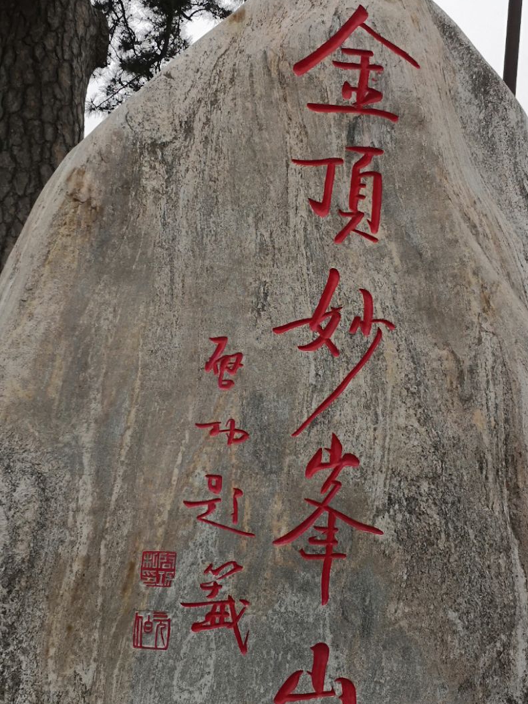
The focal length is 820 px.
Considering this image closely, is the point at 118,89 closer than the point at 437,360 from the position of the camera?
No

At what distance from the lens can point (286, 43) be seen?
2547 mm

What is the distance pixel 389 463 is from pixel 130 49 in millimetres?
4157

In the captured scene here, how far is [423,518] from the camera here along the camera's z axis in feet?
7.72

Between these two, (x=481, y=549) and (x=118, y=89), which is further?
(x=118, y=89)

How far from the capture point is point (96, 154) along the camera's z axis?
8.10 ft

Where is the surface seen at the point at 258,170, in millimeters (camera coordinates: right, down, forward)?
(-15, -558, 2509)

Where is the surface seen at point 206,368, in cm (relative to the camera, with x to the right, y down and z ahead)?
(-17, 5, 240)

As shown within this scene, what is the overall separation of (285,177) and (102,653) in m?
1.48

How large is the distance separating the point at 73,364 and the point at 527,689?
158cm

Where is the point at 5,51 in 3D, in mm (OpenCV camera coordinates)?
(-1304, -1511, 4098)

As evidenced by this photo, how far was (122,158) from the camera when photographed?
248cm

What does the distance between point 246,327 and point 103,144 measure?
0.71 metres

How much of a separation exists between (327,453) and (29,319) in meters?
0.95

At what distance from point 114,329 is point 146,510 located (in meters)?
0.53

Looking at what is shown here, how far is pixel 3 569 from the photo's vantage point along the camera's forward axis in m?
2.23

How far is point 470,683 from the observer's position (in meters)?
2.29

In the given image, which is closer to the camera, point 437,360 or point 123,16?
point 437,360

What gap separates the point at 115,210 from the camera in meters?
2.45

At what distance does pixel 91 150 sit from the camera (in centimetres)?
247

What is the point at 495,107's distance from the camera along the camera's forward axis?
2.96 meters
